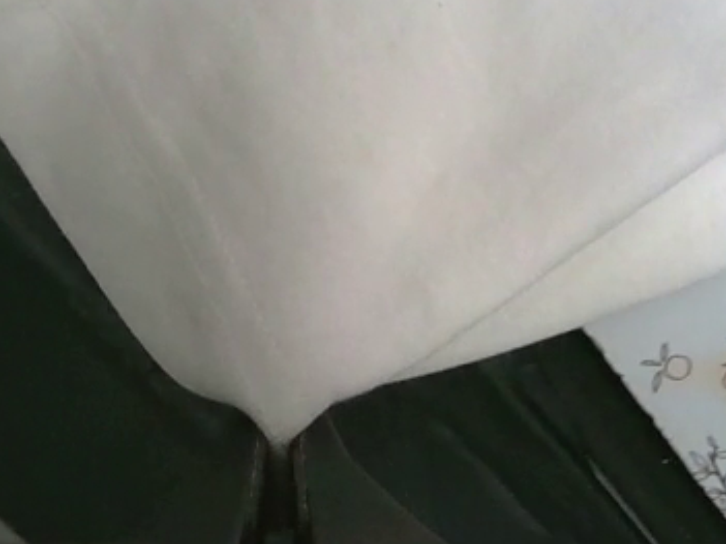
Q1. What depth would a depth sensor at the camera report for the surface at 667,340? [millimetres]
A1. 175 mm

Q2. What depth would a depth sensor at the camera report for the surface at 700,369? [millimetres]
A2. 178 mm

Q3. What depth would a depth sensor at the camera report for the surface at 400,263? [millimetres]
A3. 133 mm

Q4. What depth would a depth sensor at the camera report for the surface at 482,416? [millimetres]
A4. 182 mm

